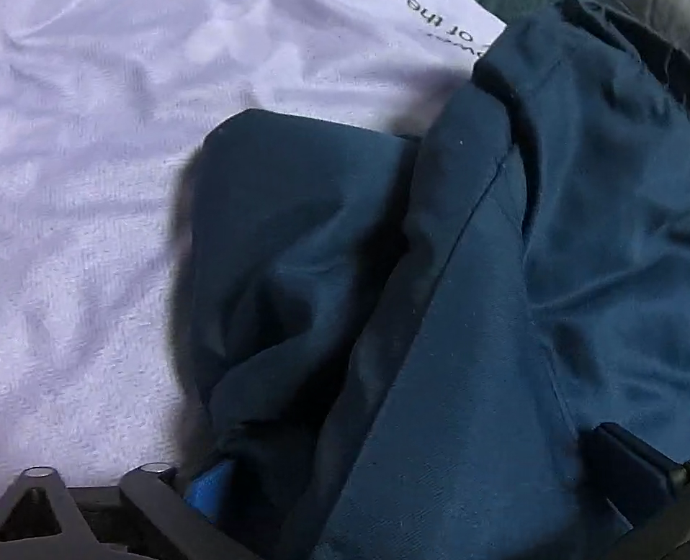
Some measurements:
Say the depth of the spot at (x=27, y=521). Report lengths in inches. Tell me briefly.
The spot at (x=27, y=521) sits 3.2 in from the camera.
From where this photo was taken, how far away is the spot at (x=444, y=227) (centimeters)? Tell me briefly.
The spot at (x=444, y=227) is at a depth of 12.4 cm.
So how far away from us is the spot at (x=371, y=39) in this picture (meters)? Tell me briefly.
From the viewpoint of this photo, the spot at (x=371, y=39) is 0.222 m away.
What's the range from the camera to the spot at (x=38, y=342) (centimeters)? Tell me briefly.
The spot at (x=38, y=342) lies at roughly 13.9 cm from the camera.
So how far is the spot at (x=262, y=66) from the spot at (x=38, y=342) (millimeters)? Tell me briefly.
The spot at (x=262, y=66) and the spot at (x=38, y=342) sit about 130 mm from each other.
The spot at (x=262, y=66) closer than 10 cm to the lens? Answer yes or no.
no
